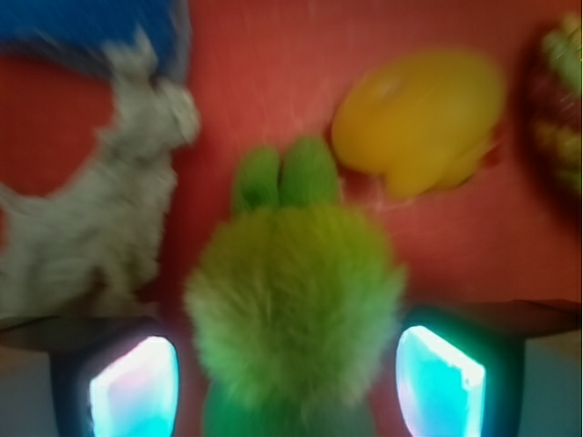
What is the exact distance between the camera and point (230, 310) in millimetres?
52

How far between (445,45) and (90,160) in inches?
3.85

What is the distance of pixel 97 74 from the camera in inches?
2.86

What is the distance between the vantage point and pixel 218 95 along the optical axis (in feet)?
0.247

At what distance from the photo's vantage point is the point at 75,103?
0.076 meters

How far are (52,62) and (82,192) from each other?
0.144 ft

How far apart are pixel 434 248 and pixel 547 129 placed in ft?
0.129

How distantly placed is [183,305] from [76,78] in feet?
0.220

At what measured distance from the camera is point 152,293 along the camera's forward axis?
8.0 cm

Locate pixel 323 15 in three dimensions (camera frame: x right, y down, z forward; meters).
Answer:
(0.012, -0.053, 0.074)

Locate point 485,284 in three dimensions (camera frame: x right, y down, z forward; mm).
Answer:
(56, 17, 78)

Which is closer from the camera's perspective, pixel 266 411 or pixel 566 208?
pixel 266 411

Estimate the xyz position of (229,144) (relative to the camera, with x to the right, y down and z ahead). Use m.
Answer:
(-0.012, -0.020, 0.076)

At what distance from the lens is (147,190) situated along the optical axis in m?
0.063

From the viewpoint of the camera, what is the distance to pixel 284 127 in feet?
0.247

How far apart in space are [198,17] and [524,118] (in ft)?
0.294

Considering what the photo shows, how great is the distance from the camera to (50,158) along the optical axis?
0.077 meters

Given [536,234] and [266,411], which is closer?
[266,411]

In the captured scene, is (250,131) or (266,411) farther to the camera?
(250,131)

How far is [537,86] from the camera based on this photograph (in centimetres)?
6.6

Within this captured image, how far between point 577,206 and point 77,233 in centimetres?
12.8
